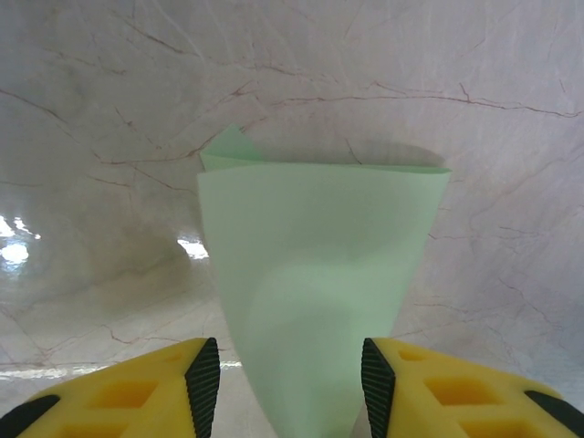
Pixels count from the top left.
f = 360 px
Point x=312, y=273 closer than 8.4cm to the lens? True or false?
false

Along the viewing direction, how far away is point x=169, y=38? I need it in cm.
approx. 7.5cm

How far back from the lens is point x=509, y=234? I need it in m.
approx. 0.157m

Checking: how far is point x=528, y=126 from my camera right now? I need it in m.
approx. 0.131m

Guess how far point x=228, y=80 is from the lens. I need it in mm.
approx. 84mm

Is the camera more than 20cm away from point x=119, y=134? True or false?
false

